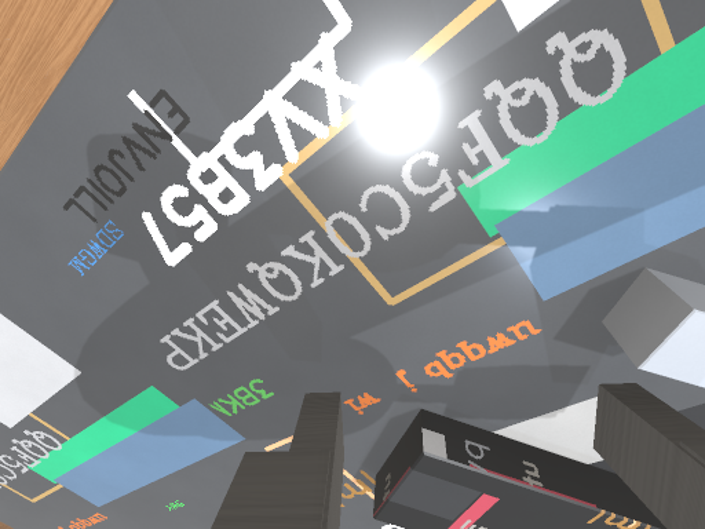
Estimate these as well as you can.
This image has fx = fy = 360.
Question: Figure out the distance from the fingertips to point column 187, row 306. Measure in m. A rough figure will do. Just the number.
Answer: 0.11

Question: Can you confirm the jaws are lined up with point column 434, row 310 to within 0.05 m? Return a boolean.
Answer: true

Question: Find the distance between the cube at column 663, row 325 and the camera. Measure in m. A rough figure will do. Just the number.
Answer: 0.10

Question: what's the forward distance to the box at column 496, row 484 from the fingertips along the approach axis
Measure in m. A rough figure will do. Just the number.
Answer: 0.01

